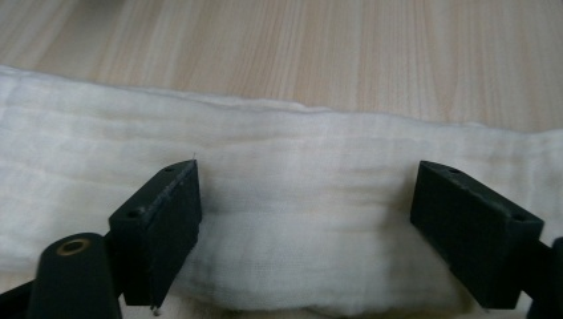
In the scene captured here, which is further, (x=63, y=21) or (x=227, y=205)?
(x=63, y=21)

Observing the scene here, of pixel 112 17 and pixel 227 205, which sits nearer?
pixel 227 205

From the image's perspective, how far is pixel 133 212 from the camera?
2.49 inches

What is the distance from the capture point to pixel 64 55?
0.440 ft

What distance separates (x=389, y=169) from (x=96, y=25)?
152 millimetres

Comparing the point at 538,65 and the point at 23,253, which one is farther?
the point at 538,65

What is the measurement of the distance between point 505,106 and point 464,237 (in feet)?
0.282

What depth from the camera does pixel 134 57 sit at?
0.134 meters

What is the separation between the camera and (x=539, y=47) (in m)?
0.140

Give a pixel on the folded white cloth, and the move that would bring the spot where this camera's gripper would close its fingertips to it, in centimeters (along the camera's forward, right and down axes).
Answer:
(299,219), offset (-2.5, -0.4, 1.1)

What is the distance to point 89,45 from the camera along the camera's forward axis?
0.447 ft

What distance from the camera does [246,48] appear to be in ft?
0.449

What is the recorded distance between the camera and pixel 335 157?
0.095 m

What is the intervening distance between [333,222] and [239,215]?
0.096 feet

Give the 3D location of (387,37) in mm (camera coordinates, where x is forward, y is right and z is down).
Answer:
(141, 52, -60)

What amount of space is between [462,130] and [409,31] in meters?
0.057

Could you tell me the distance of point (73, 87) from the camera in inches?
4.38

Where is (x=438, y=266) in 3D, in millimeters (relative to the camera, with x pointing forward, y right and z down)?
(85, 47, 32)
